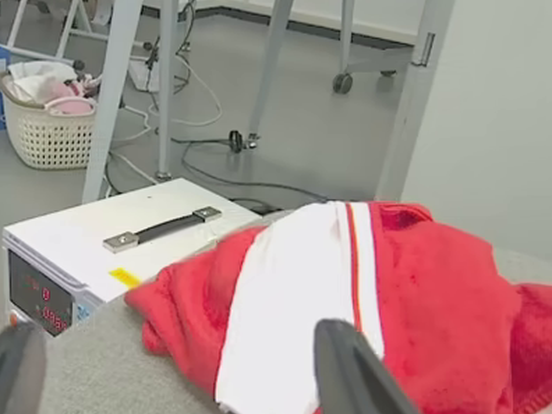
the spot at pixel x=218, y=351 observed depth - 32.3 centimeters
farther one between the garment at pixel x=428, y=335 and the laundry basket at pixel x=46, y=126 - the laundry basket
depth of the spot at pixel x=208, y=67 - 251.7 centimeters
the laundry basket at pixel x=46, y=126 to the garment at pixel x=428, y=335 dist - 126.5 centimeters
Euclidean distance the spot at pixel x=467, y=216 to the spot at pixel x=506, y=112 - 12.1 centimeters
